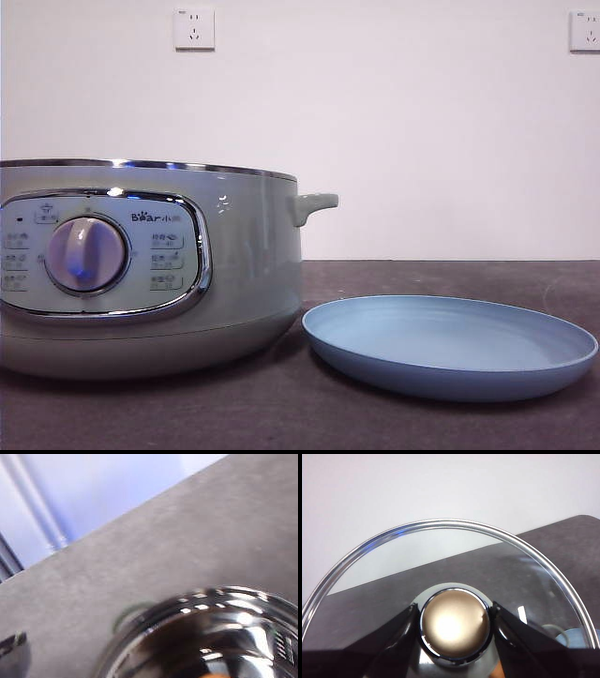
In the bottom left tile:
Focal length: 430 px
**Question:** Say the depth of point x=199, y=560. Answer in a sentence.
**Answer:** From the viewpoint of this photo, point x=199, y=560 is 70.9cm away.

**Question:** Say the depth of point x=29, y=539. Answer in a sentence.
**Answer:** From the viewpoint of this photo, point x=29, y=539 is 153.3cm away.

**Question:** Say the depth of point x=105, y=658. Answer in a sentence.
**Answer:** From the viewpoint of this photo, point x=105, y=658 is 43.8cm away.

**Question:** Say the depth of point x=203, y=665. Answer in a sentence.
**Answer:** From the viewpoint of this photo, point x=203, y=665 is 48.7cm away.

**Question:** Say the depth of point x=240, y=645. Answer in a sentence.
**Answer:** From the viewpoint of this photo, point x=240, y=645 is 46.9cm away.

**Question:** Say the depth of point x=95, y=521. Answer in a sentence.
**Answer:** From the viewpoint of this photo, point x=95, y=521 is 161.4cm away.

